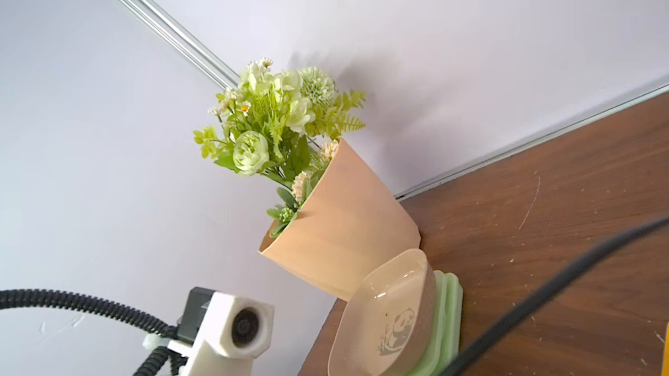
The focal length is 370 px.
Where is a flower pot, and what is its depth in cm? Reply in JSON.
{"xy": [351, 230], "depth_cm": 48.1}
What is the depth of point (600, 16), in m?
0.36
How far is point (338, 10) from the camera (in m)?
0.49
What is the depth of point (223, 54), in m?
0.69
